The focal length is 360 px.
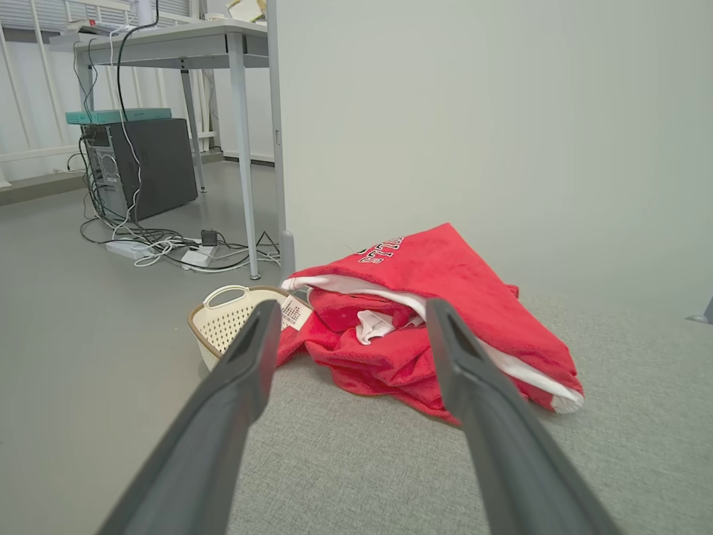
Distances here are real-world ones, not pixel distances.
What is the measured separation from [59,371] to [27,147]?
173.2 centimetres

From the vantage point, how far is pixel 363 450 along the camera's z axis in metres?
0.250

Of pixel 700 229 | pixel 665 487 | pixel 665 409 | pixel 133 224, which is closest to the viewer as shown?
pixel 665 487

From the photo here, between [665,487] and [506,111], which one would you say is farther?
[506,111]

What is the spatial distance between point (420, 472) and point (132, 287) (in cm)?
149.4

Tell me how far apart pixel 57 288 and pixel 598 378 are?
1611 mm

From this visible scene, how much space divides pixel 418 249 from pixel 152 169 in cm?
174.6

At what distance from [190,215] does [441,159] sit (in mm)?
1569

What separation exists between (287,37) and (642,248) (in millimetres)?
880

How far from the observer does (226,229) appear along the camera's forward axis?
1.879 m

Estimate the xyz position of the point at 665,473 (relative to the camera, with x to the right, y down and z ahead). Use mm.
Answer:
(205, 137, 223)

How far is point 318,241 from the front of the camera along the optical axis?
1018 millimetres

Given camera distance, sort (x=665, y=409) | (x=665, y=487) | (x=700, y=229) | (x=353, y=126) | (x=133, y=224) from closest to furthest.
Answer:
(x=665, y=487) → (x=665, y=409) → (x=700, y=229) → (x=353, y=126) → (x=133, y=224)

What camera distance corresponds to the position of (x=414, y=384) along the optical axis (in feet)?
0.922

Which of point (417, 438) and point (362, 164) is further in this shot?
point (362, 164)

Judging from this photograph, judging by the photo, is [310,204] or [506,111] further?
[310,204]

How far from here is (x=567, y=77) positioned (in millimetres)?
650

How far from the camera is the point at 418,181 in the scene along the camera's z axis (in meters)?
0.836

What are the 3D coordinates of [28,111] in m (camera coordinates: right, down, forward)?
(-1.690, -0.810, 1.856)

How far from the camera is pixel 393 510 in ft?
0.696

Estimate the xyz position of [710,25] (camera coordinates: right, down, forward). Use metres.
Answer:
(0.555, -0.382, 0.541)

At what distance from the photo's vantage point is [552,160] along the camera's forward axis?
2.313 feet

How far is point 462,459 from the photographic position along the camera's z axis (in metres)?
0.240
